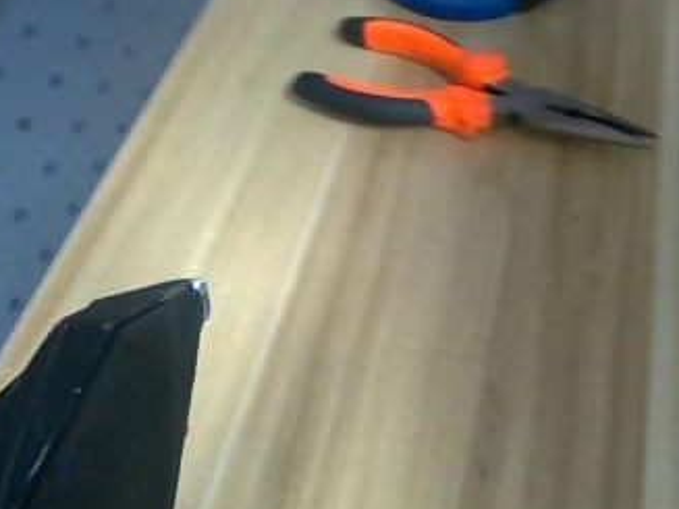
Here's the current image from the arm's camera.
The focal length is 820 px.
Checking: how far is the spot at x=405, y=102 from my camera right now? (in centimeters) Return JSON.
Answer:
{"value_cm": 36.0}
Is the spot at x=511, y=420 more in the foreground than the spot at x=88, y=364? Return JSON.
Answer:
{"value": false}
closer to camera: the spot at x=553, y=501 or the spot at x=69, y=287? Return JSON.
Answer:
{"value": "spot at x=553, y=501"}
Please give distance of the spot at x=553, y=501 from the spot at x=329, y=285. (in centimeters) Return JSON.
Answer:
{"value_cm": 11.7}
